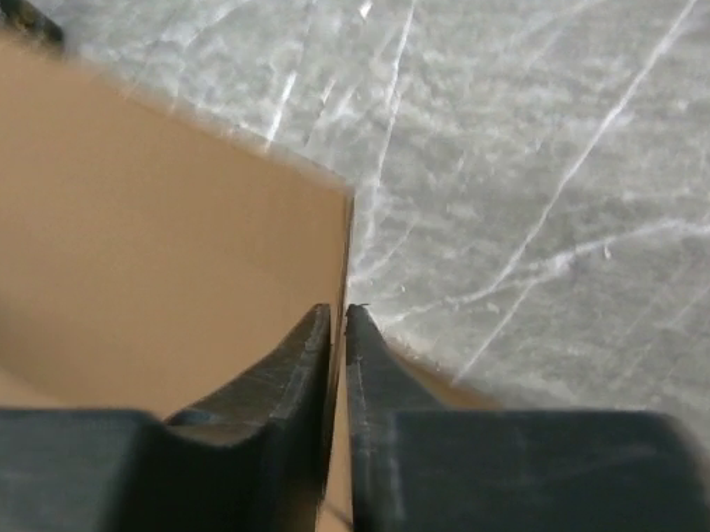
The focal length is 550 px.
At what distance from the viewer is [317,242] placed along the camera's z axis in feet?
0.576

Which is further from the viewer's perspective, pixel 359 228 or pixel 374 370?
pixel 359 228

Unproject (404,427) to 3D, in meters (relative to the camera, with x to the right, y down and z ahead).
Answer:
(0.003, 0.010, 0.034)

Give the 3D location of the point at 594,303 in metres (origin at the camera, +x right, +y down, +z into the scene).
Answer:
(0.158, 0.024, 0.363)

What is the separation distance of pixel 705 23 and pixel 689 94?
6.2 centimetres

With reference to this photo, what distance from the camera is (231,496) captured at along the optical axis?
0.169 feet

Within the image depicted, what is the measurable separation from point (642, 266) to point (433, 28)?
263 mm

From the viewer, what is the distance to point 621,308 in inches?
14.05

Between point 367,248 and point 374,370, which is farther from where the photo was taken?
point 367,248

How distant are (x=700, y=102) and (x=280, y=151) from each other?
32.4cm

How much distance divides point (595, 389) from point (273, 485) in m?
0.330

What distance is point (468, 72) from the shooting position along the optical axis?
446 millimetres

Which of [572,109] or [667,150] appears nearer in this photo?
[667,150]

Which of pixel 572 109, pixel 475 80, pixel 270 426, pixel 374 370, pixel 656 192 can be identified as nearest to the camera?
pixel 270 426

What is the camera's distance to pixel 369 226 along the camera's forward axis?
1.414ft

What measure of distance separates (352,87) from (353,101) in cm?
1.5

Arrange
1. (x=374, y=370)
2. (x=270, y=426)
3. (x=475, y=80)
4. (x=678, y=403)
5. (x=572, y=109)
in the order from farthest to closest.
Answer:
(x=475, y=80) → (x=572, y=109) → (x=678, y=403) → (x=374, y=370) → (x=270, y=426)

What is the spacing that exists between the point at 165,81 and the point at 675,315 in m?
0.495

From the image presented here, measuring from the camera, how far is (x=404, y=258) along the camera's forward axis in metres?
0.414

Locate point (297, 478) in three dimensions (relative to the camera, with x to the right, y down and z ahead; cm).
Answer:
(-0.9, 3.2, 8.5)

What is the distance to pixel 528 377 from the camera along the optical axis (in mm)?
362

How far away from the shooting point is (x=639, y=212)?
37.2 centimetres

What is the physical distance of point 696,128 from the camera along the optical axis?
1.235 ft
